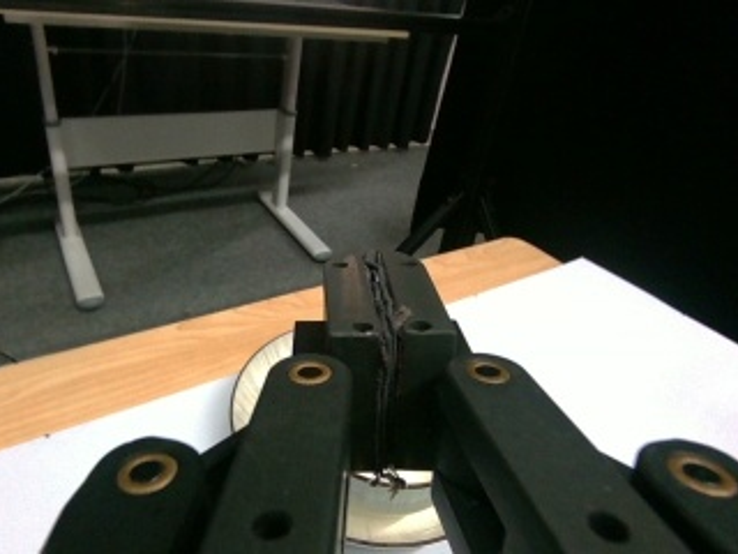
Is point (134, 388) nearer than 0.17 meters to the camera or not? -> no
What distance separates point (734, 446) from the camera? No need to be exact. Tell me briefly. -> Approximately 0.4 meters.
Tell me the distance from the viewpoint to point (243, 118). No need to be exact. Tell me briefly. -> It's roughly 1.7 meters from the lens.
How far does the camera sit from point (171, 345)? No need to be exact. Tell me briefly. -> Maybe 0.4 meters.
point (100, 125) or point (192, 109) nearer to camera
Tell me briefly. -> point (100, 125)
What's the range from the camera to point (303, 151)? No need to be exact. Tell me briefly. -> It's 2.4 meters away.
